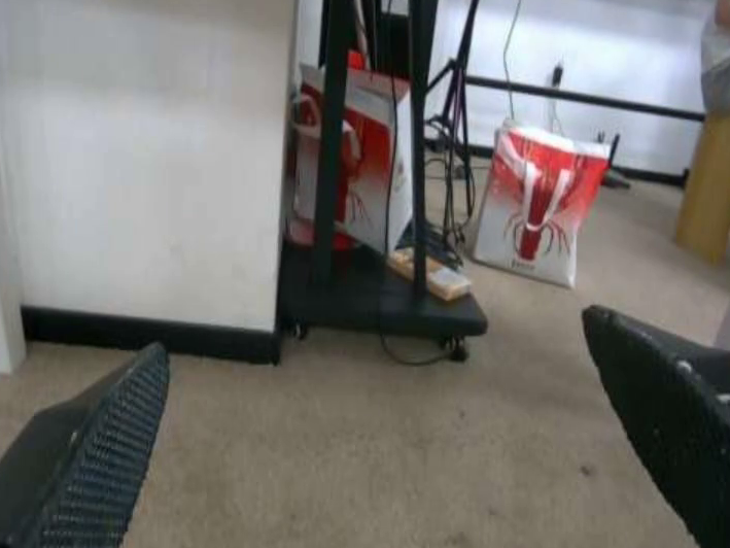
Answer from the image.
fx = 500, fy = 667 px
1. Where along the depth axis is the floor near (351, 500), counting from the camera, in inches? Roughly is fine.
27 in
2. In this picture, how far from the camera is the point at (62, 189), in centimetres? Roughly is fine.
78 cm
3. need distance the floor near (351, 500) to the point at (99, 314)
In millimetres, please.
507 mm
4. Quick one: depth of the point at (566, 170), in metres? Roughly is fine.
1.40 m
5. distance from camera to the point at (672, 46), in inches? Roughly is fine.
117 in
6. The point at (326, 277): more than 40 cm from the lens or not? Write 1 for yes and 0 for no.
1
